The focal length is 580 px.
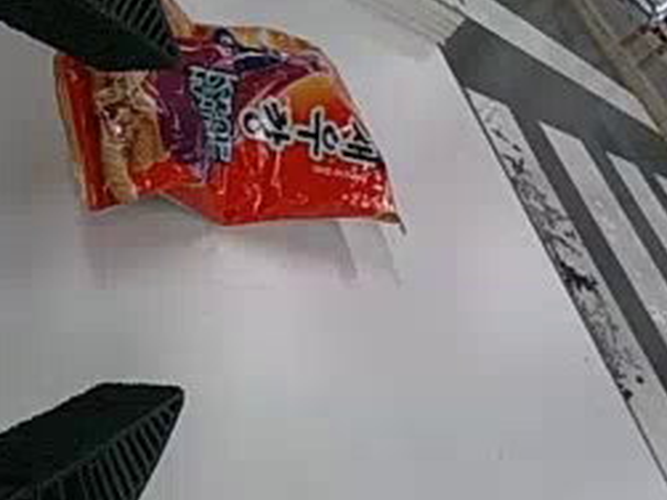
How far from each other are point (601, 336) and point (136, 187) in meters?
2.376

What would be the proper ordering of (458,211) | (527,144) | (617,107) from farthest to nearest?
(617,107) > (527,144) > (458,211)

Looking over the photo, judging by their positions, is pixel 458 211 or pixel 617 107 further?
pixel 617 107

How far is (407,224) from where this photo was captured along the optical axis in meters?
0.454

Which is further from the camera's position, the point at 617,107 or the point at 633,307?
the point at 617,107

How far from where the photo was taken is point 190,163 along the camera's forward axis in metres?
0.276

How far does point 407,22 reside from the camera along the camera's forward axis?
68.2 centimetres

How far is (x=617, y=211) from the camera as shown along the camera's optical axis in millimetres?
3322

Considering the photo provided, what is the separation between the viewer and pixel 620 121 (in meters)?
4.774

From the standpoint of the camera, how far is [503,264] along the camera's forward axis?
20.25 inches

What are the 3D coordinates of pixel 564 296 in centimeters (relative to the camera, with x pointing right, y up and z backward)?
(22.8, -4.6, -55.3)

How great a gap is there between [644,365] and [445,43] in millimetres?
1883

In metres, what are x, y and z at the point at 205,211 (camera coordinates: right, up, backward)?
(-0.068, 0.021, -0.320)

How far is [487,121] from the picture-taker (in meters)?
2.773

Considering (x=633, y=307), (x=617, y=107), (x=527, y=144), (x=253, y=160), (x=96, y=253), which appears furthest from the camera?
(x=617, y=107)

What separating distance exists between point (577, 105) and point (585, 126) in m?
0.259

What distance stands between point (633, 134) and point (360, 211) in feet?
17.363

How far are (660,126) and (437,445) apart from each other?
6.604m

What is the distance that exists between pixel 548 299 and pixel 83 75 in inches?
16.84

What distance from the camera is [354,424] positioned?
0.318 metres

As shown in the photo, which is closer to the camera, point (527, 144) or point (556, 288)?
point (556, 288)

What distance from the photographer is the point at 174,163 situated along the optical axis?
0.270 m

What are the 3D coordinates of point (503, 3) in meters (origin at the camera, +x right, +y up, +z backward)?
(1.341, 1.944, -4.357)
